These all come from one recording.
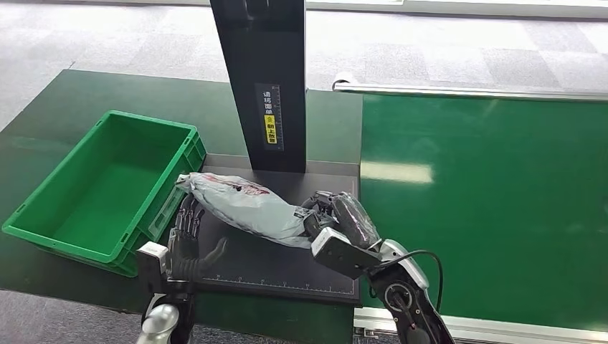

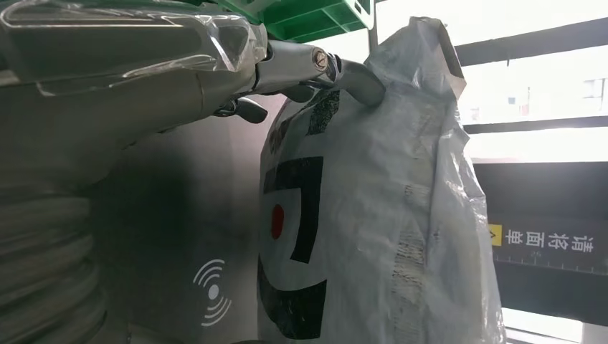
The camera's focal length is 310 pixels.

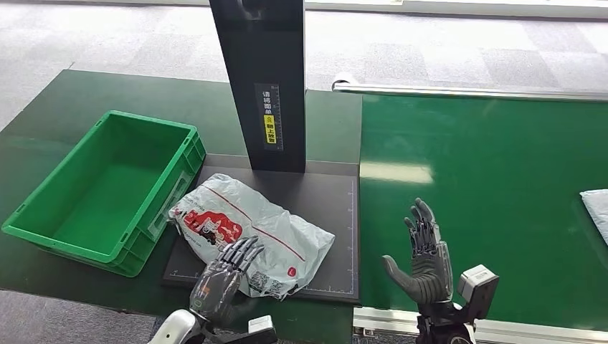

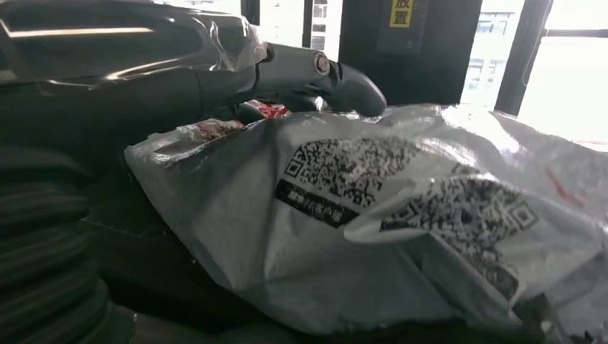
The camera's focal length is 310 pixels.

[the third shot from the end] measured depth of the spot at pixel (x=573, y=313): 23.7 centimeters
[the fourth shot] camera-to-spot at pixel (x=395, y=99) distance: 31.6 centimeters
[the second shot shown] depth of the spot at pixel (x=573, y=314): 23.7 centimeters
